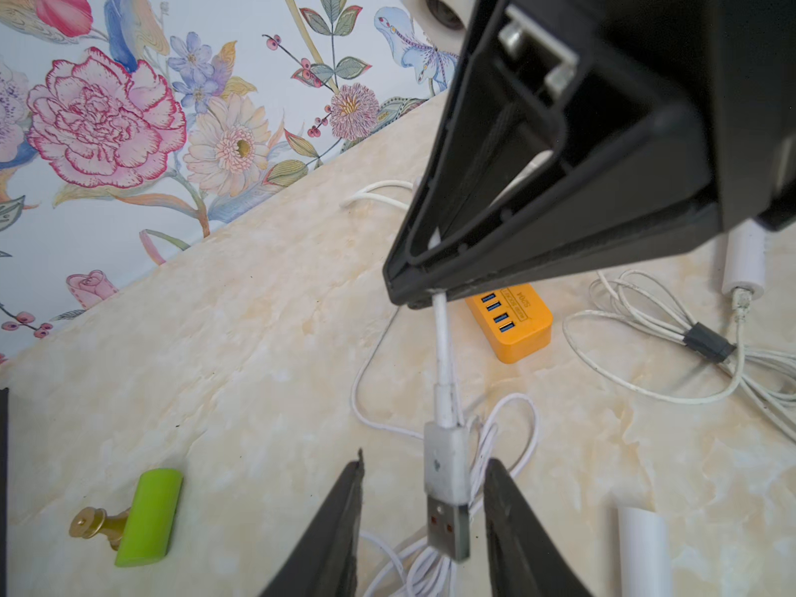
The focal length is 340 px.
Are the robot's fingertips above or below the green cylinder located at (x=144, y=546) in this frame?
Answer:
above
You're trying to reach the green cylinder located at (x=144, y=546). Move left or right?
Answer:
left
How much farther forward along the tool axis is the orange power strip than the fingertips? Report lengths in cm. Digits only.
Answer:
17.2
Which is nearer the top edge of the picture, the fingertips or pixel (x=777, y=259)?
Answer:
pixel (x=777, y=259)
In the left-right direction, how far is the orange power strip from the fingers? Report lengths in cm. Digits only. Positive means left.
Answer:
-7.0
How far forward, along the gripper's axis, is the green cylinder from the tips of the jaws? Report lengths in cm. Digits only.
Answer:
7.5
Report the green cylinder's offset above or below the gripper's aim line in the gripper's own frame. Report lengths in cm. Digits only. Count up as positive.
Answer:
-17.5
